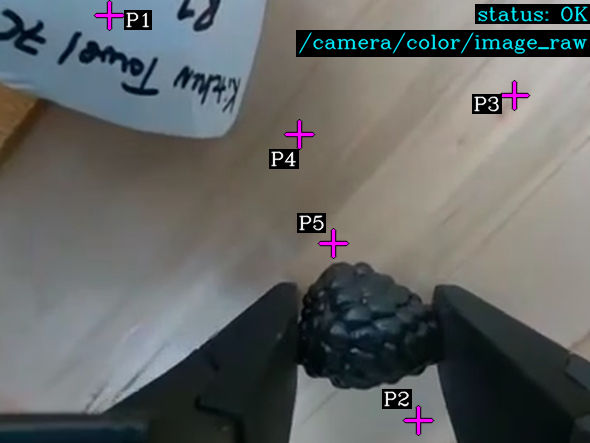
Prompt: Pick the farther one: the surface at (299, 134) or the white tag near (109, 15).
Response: surface at (299, 134)

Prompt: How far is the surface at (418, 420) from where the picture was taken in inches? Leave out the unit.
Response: 4.7

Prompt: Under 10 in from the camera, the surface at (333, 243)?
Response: Yes

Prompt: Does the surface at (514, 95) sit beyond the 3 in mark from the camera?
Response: Yes

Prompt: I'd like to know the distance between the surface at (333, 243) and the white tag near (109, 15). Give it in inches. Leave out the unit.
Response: 2.3

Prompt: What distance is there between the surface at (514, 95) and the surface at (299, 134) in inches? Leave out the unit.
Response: 1.6

